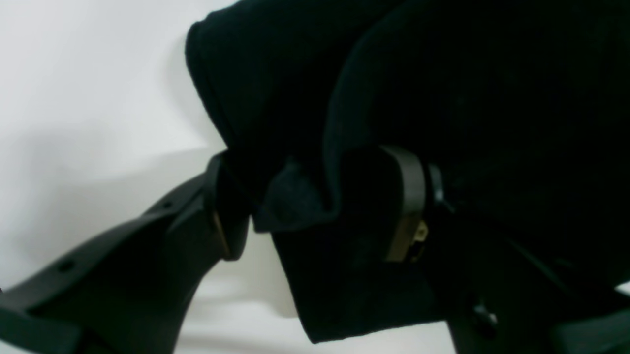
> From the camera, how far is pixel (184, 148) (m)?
0.139 metres.
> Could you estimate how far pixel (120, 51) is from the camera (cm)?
13.0 centimetres.
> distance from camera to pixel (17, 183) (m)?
0.181 metres.
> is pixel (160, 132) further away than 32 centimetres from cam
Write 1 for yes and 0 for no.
0
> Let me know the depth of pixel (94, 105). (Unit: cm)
14.4 centimetres.
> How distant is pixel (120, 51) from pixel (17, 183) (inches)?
5.5 inches.
